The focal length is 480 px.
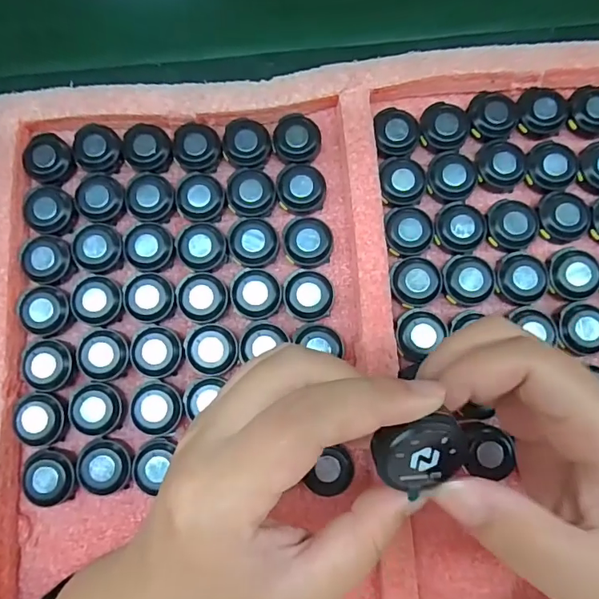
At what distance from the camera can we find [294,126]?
0.292 meters

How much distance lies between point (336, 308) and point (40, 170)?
199 mm

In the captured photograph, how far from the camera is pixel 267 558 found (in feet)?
0.487

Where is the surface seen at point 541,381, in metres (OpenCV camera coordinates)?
(0.078, 0.026, 0.155)

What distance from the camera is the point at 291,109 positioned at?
296 millimetres

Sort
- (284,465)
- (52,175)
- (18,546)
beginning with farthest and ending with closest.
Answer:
1. (52,175)
2. (18,546)
3. (284,465)

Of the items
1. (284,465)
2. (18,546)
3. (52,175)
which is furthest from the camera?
(52,175)

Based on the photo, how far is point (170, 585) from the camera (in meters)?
0.146

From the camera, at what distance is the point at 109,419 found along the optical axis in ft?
0.884

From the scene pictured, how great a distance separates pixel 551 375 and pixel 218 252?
0.189 metres

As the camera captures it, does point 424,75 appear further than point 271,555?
Yes

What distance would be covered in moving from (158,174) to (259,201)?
6.7 centimetres

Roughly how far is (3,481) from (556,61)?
0.400 meters

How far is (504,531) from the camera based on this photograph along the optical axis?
0.472 ft

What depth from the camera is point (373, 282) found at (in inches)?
10.91

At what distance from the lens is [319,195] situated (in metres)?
0.289

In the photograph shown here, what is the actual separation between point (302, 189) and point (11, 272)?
0.582ft

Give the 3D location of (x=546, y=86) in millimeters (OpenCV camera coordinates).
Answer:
(153, -132, 299)

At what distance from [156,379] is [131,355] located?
0.020 m

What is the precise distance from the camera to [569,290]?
0.906 ft

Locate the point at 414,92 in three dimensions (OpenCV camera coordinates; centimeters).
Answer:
(7.2, -13.0, 30.2)

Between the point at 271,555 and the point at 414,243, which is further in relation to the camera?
the point at 414,243

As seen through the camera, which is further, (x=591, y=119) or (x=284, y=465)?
(x=591, y=119)
